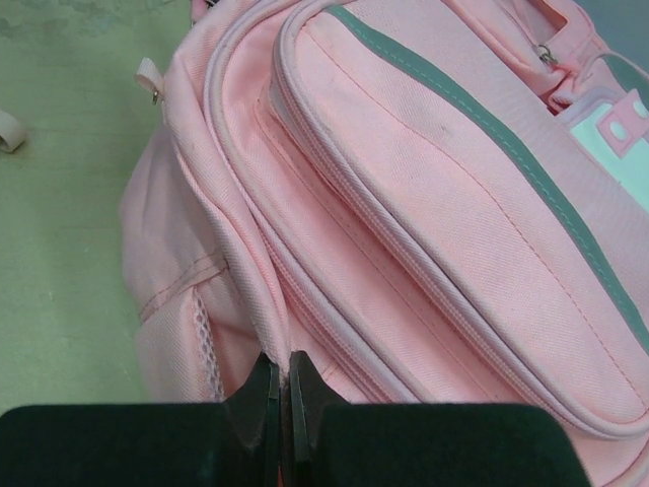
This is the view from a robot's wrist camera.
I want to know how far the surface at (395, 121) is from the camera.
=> 173 mm
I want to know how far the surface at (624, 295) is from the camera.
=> 197 mm
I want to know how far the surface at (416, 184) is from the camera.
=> 163 mm
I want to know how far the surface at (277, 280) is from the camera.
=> 138 mm
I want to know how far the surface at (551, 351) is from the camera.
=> 165 mm
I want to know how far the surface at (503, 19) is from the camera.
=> 272 mm
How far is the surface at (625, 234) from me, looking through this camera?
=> 219 mm
